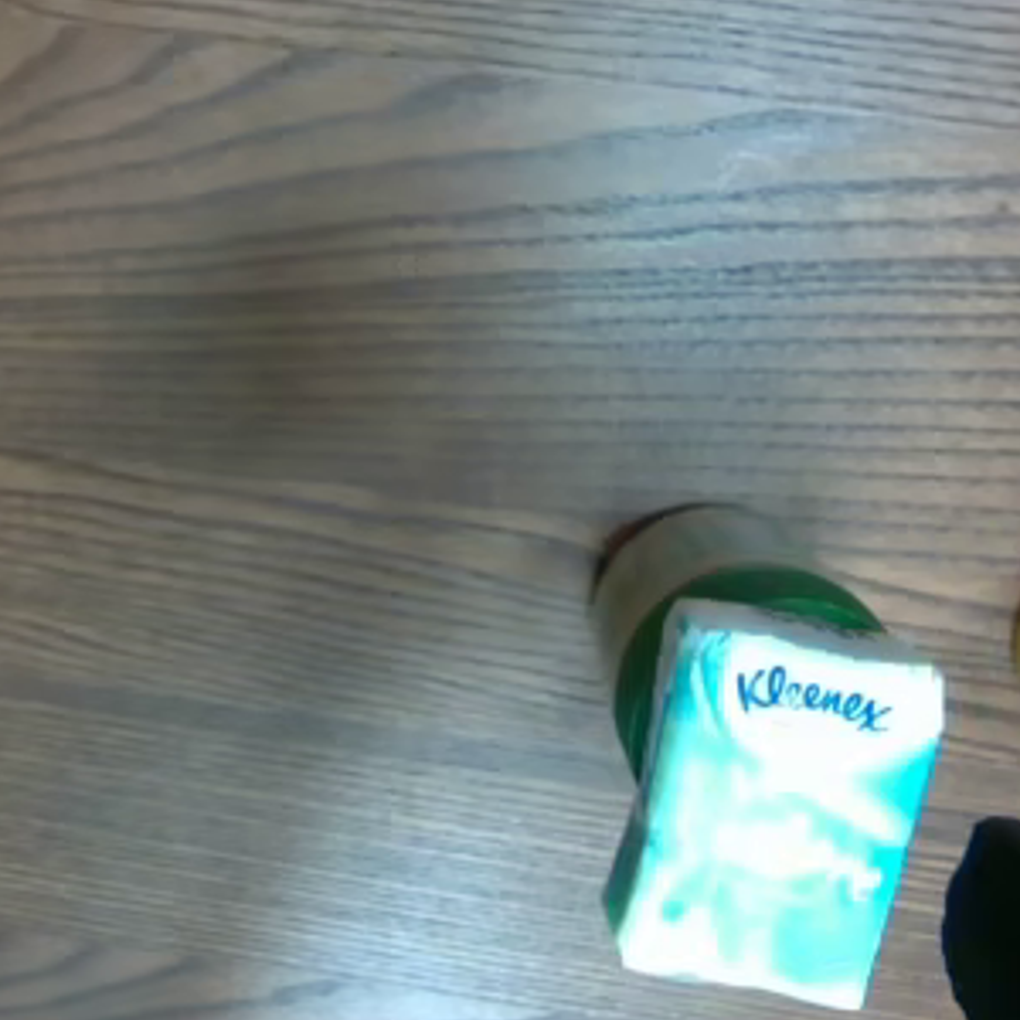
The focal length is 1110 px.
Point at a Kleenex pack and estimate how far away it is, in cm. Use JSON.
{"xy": [793, 736], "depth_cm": 21.4}
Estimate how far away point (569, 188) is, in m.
0.302
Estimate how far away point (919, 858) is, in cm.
33.7
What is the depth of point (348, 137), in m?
0.303
